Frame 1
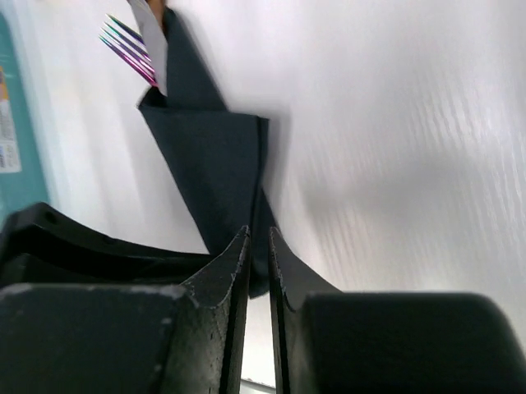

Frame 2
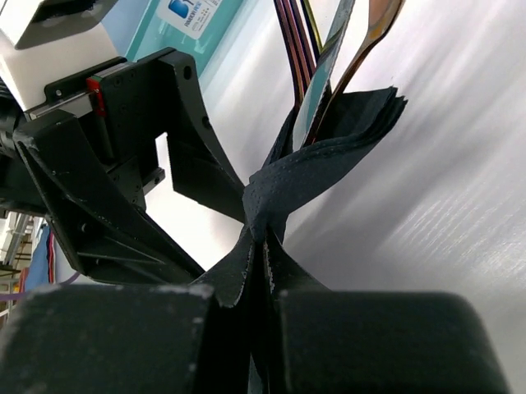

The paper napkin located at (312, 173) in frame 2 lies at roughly 12.8 cm from the camera.
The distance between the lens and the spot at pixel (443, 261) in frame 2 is 14.0 cm.
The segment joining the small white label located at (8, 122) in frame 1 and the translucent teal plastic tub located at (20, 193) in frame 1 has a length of 8.1 cm.
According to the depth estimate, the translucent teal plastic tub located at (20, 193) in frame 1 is 37.1 cm from the camera.
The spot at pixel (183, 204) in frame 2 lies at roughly 32.7 cm from the camera.
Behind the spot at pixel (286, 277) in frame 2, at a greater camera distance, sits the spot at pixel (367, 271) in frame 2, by 7.7 cm.
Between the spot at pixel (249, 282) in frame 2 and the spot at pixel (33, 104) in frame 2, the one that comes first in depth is the spot at pixel (249, 282) in frame 2.
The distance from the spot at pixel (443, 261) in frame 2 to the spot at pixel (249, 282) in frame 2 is 9.8 cm.
